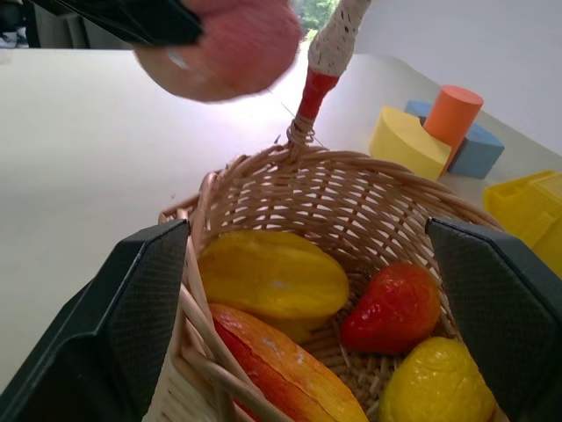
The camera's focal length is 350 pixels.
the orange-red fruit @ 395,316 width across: 4.3 cm.
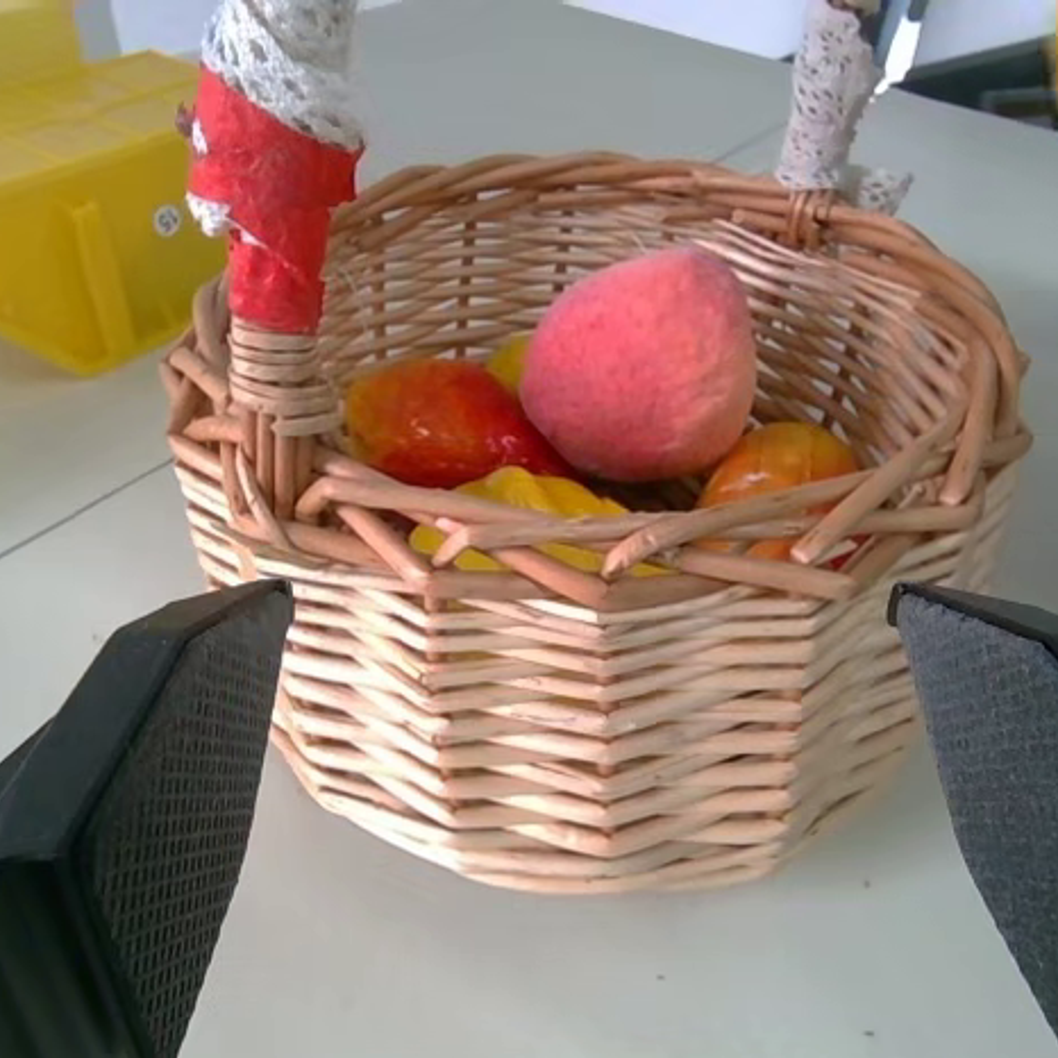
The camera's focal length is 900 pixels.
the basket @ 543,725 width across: 16.3 cm.
